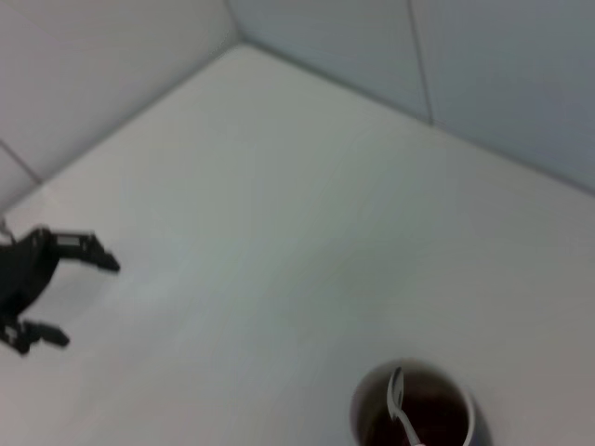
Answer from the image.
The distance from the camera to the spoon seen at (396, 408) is 394 millimeters.
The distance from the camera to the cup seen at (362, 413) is 380 millimeters.
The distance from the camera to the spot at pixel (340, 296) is 519 millimeters.
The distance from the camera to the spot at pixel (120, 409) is 515 millimeters.
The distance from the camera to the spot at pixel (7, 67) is 712 millimeters.
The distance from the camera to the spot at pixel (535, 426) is 400 millimeters.
